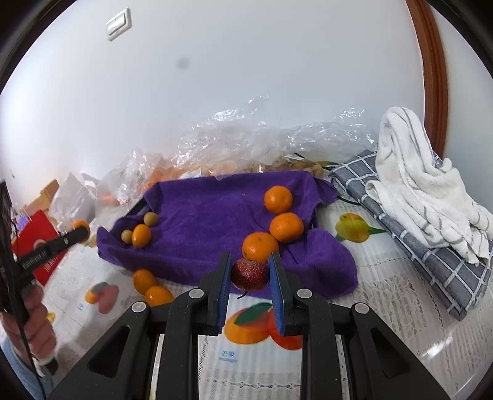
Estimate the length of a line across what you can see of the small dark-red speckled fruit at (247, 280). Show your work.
Actual size ≈ 2.0 cm
Edge pixels: (245, 292), (253, 260)
Size in the image = √((253 − 245)² + (292 − 260)²) = 33 px
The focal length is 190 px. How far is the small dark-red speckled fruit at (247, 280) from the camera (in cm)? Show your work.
Distance = focal length × actual size / size in the image = 190 × 2.0 / 33 = 11.5 cm
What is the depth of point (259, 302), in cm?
17.8
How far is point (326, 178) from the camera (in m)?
0.34
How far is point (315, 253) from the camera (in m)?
0.17
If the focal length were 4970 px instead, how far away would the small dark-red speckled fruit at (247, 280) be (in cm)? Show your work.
Distance = focal length × actual size / size in the image = 4970 × 2.0 / 33 = 301.2 cm
